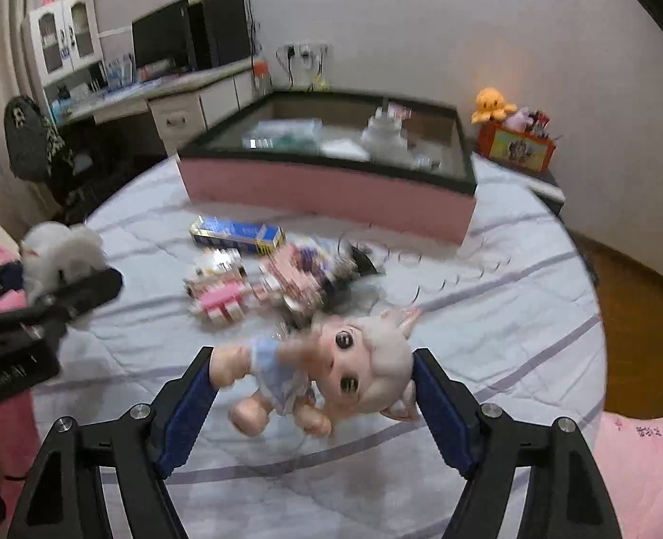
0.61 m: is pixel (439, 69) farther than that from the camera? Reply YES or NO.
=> YES
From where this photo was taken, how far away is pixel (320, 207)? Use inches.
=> around 9.6 in
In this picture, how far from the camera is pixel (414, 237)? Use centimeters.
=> around 22.8 cm
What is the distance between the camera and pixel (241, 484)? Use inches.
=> around 4.3 in
